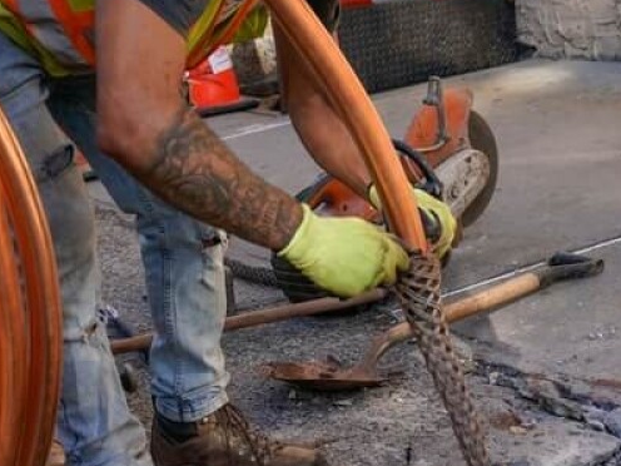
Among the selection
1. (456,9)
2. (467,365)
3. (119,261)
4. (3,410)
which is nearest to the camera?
(3,410)

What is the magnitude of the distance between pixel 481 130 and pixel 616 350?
1387 mm

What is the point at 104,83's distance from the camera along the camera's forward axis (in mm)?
2235

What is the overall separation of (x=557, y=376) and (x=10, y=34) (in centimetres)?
169

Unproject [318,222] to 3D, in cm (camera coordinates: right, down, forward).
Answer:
(1, -2, 245)

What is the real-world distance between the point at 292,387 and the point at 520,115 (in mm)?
3717

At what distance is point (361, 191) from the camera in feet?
9.94

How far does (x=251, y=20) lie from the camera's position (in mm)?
2962

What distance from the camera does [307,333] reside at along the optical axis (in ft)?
13.2

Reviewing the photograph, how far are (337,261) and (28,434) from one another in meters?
0.62

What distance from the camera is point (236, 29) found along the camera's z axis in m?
2.86

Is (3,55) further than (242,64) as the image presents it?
No

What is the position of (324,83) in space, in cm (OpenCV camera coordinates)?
(2, -27, 246)

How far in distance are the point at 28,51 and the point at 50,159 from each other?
0.22m

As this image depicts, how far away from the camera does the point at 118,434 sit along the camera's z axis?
2612mm

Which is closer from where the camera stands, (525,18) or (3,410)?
(3,410)

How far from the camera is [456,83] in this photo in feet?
26.8

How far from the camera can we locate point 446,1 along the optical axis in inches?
324

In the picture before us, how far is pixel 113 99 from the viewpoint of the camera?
2235 millimetres

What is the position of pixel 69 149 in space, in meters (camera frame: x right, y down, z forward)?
(-0.48, -0.17, 2.69)

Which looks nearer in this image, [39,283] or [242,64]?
[39,283]

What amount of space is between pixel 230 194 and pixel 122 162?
20 centimetres

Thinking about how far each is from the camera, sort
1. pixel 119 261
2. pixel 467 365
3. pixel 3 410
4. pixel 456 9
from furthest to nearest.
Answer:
pixel 456 9
pixel 119 261
pixel 467 365
pixel 3 410
